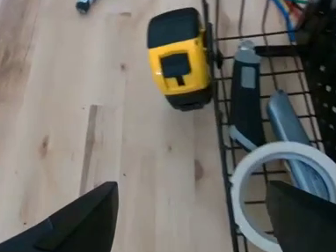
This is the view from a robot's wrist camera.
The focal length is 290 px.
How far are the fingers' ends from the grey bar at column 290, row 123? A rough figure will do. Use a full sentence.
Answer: The distance from the fingertips to the grey bar at column 290, row 123 is 22 cm.
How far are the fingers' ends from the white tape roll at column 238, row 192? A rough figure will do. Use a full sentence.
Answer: The distance from the fingertips to the white tape roll at column 238, row 192 is 16 cm.
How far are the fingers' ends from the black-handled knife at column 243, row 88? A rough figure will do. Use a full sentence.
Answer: The distance from the fingertips to the black-handled knife at column 243, row 88 is 22 cm.
